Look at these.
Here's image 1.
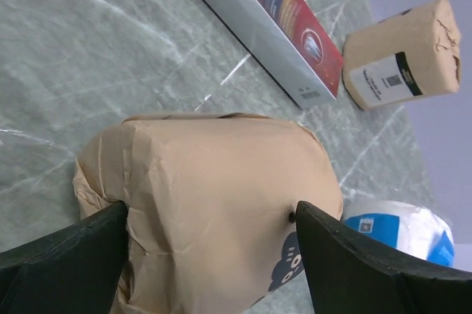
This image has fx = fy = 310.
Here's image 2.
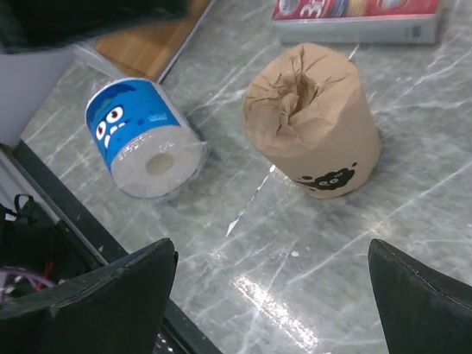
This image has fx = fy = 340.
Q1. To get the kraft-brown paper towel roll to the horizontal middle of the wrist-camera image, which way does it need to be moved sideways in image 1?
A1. left

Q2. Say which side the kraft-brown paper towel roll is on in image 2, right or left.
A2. right

